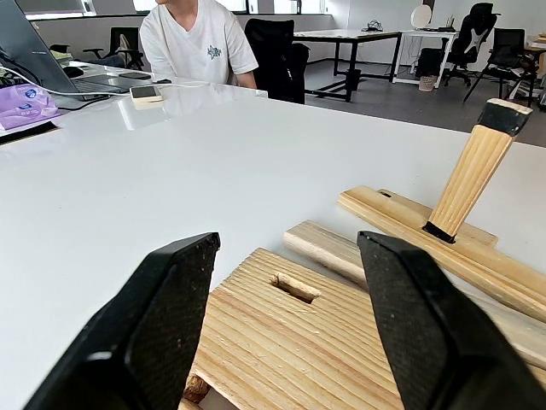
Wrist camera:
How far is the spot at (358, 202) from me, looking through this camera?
It's 29.5 cm away.
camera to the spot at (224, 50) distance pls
Maybe 101.4 cm.
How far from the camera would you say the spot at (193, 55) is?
The depth is 100.7 cm.
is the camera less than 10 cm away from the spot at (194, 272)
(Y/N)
Y.
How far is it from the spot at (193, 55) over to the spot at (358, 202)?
103.8 cm
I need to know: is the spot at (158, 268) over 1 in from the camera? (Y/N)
Y.
